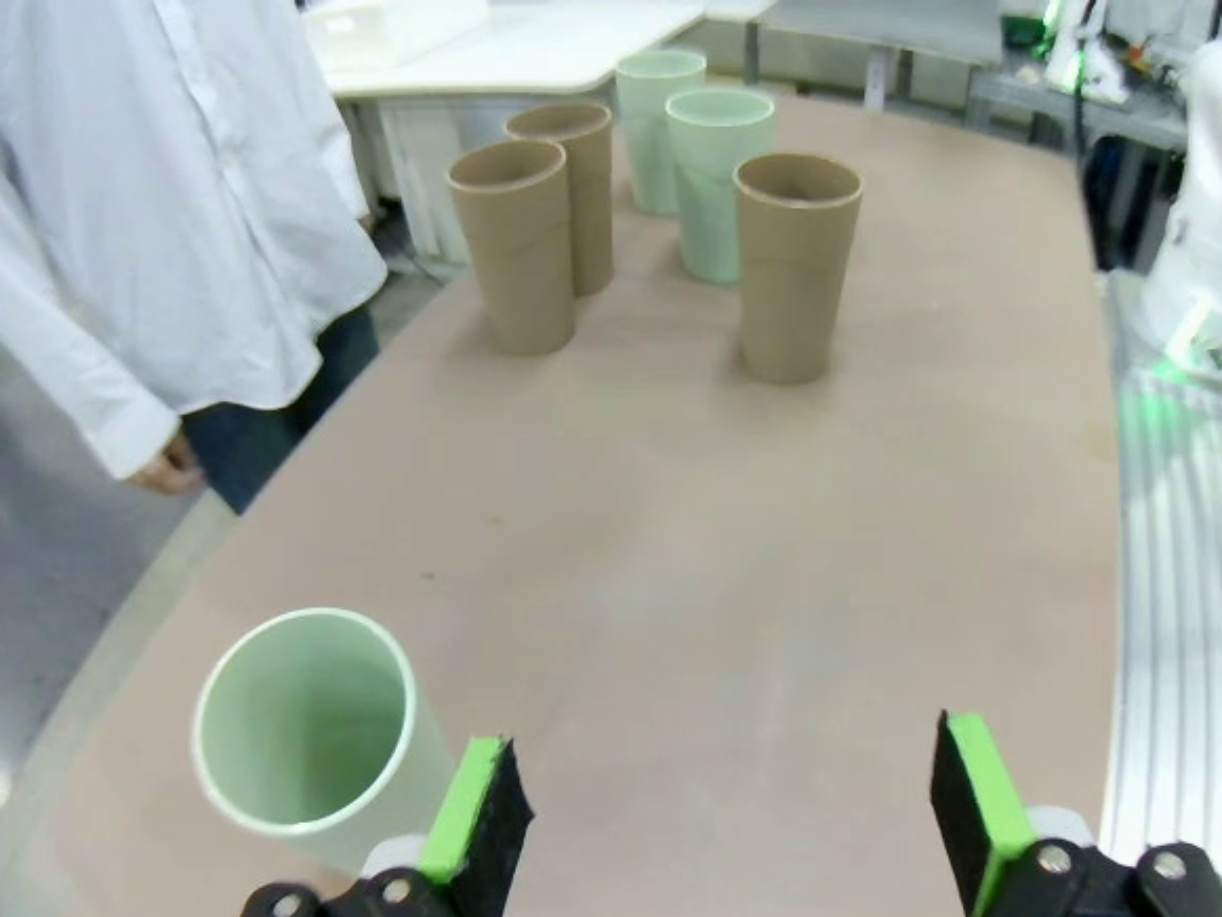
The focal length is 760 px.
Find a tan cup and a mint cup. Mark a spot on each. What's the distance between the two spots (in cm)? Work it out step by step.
Tan cup: at (785, 272), depth ≈ 48.5 cm
Mint cup: at (720, 127), depth ≈ 53.2 cm
Offset across the image ≈ 14.1 cm
Depth offset = 53.2 - 48.5 = 4.7 cm
Total distance = sqrt(offset across the image^2 + depth offset^2) = sqrt(14.1^2 + 4.7^2) = 14.9 cm
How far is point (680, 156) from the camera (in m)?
0.57
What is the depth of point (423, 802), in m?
0.25
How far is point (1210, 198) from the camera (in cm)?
65.4
